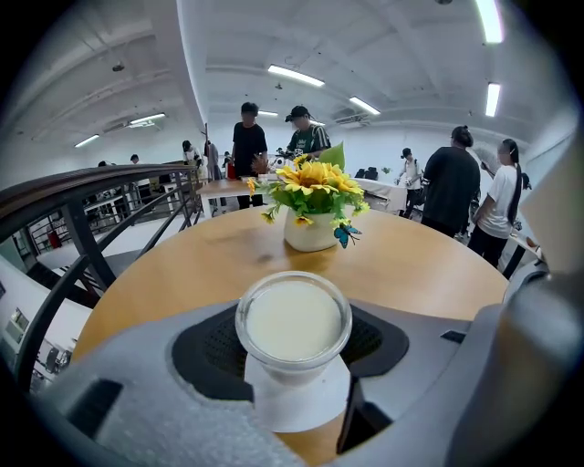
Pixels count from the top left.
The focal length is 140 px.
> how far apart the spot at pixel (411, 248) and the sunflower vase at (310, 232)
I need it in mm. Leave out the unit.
279
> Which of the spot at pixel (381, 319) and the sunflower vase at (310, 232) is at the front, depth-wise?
spot at pixel (381, 319)
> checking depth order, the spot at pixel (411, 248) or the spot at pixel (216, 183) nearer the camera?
spot at pixel (411, 248)
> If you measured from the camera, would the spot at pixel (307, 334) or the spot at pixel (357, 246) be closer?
spot at pixel (307, 334)
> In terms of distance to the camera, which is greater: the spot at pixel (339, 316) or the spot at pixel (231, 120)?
spot at pixel (231, 120)
